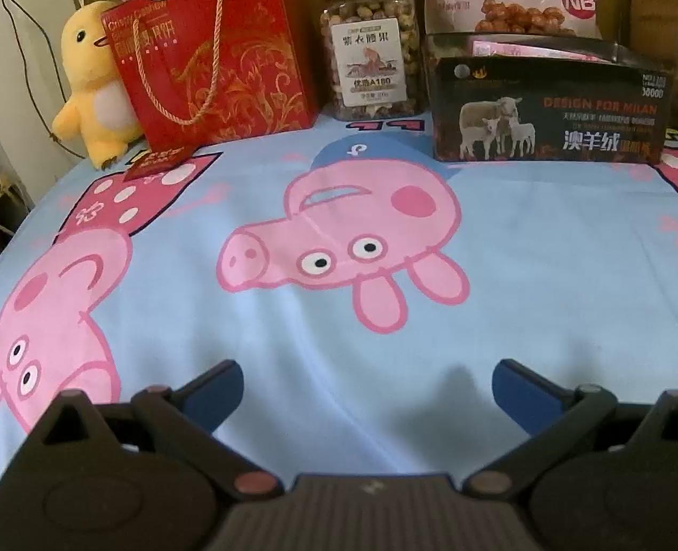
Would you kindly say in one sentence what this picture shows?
It shows a gripper facing a blue cloth with cartoon pigs on it, with a plush toy, a gift bag, food packages and a box lined up at the back.

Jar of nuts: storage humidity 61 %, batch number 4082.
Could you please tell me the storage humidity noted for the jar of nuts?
61 %

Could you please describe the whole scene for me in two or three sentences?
A light blue cloth printed with pink cartoon pigs covers a flat surface, with the dark jaws of a gripper reaching in from the bottom edge. Along the back are a yellow plush toy, a red gift bag, a clear jar of nuts, a bag of snacks and a dark box with sheep pictured on it.

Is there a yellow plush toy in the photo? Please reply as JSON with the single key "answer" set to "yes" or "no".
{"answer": "yes"}

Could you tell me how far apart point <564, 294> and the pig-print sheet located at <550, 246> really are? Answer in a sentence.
Measured point to point, point <564, 294> and the pig-print sheet located at <550, 246> are 3.7cm apart.

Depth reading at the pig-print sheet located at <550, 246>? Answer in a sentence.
The camera sees the pig-print sheet located at <550, 246> at a depth of 20.1cm.

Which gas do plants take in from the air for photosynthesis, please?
Carbon dioxide

